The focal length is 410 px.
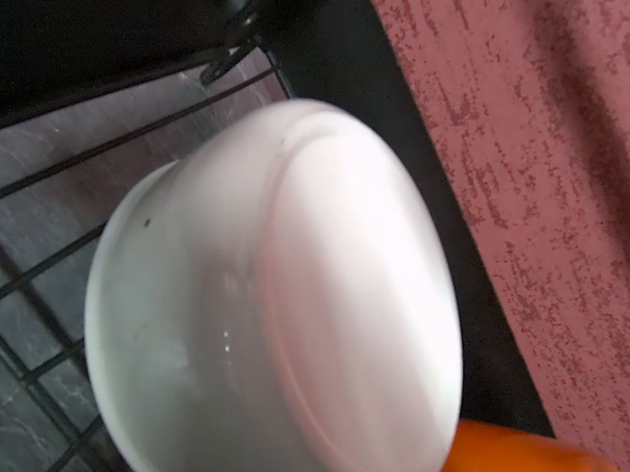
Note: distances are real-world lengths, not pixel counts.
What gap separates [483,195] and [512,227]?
0.106 feet

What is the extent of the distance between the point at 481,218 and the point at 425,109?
9.4cm

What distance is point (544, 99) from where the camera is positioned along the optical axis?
306 mm

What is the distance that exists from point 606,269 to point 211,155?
1.082 ft

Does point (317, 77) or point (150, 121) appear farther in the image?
point (317, 77)

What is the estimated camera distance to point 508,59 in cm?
30.7

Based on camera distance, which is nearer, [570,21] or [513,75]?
[570,21]

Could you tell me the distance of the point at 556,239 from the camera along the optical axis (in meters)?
0.333

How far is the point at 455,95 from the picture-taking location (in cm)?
33.1

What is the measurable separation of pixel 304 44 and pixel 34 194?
0.383 feet

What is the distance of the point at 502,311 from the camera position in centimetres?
20.0

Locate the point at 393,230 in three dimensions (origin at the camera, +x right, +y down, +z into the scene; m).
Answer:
(0.024, -0.001, 0.132)

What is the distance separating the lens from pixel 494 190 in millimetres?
342

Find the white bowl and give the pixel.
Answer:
(269,312)

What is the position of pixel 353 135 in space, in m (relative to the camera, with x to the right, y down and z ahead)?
(0.010, -0.027, 0.127)

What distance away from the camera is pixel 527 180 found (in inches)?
12.91

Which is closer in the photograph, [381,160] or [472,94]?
[381,160]

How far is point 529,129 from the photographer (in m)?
0.316
